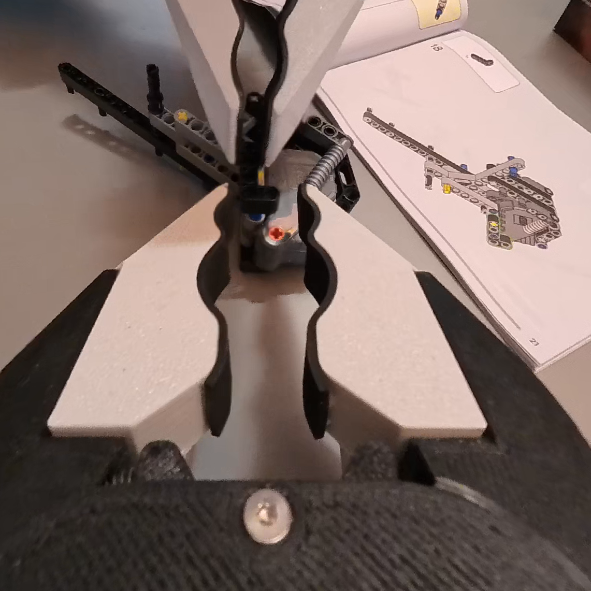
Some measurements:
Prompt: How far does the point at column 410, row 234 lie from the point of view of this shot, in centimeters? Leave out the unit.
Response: 20.5

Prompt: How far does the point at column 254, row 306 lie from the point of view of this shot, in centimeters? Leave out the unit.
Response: 18.3

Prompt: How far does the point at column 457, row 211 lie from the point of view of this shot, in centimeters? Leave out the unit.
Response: 21.0

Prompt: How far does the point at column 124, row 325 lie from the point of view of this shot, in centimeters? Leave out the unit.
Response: 8.0

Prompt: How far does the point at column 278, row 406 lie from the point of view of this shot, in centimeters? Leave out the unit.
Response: 16.9

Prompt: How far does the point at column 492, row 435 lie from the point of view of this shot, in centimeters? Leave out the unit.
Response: 6.9

